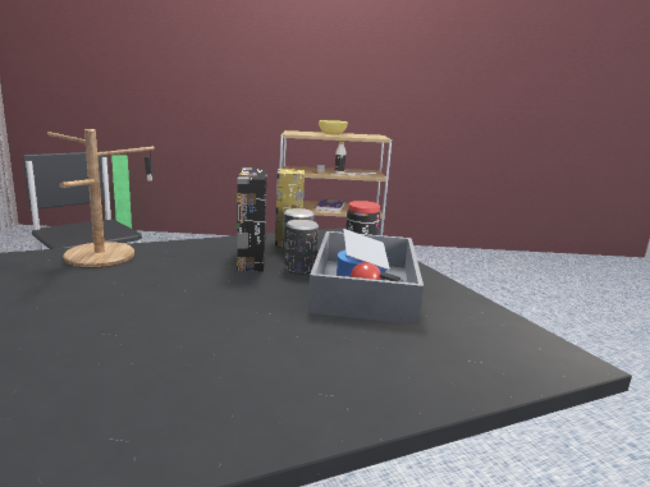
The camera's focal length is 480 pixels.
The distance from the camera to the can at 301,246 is 103.8 centimeters.
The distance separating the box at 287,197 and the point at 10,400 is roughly 76.1 centimeters.
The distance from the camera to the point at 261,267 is 106.2 centimeters.
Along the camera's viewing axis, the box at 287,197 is 120.4 centimeters out.
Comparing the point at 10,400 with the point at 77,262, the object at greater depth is the point at 77,262.
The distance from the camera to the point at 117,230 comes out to 249.1 centimeters.
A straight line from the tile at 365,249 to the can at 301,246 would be 14.3 centimeters long.
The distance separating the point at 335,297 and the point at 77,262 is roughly 58.4 centimeters.
